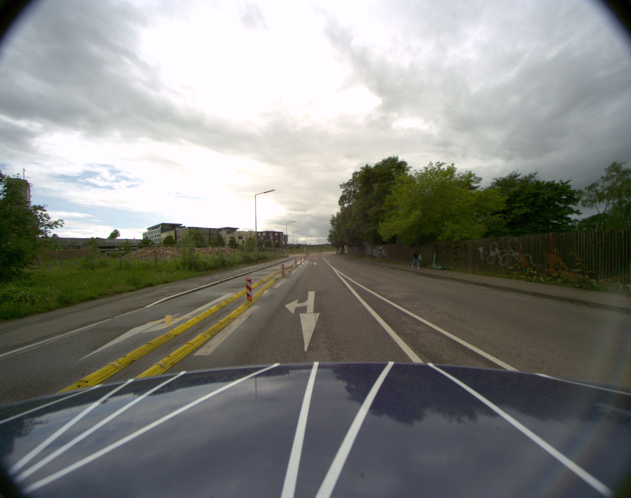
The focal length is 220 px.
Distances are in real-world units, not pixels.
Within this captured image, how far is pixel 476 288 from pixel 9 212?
2228cm

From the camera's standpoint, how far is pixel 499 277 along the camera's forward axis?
11152 mm

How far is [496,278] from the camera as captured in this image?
11.3m

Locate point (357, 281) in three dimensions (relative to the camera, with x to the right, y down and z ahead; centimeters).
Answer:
(213, 156, 1146)

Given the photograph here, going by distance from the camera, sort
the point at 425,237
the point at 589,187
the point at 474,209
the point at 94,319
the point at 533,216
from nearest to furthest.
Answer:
the point at 94,319, the point at 474,209, the point at 425,237, the point at 533,216, the point at 589,187

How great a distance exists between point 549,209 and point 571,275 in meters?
53.7

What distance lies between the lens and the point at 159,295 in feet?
27.9

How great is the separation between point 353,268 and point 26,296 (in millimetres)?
17617

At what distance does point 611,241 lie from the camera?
741cm

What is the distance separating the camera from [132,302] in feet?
24.4

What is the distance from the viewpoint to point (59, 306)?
6.28m

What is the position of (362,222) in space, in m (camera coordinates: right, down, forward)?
(6.11, -3.86, 29.57)

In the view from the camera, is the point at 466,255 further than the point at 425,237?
No

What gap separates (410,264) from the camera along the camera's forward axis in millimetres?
19987

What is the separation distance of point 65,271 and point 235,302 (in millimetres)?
18334

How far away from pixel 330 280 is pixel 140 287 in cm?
855

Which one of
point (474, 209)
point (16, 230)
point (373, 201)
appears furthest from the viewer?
point (373, 201)

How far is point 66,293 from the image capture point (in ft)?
24.7

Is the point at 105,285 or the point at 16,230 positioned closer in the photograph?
the point at 105,285

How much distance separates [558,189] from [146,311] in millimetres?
69454

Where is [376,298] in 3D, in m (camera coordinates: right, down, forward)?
(2.01, 1.59, 7.45)

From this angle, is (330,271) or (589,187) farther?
(589,187)

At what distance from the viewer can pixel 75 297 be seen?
23.2 ft
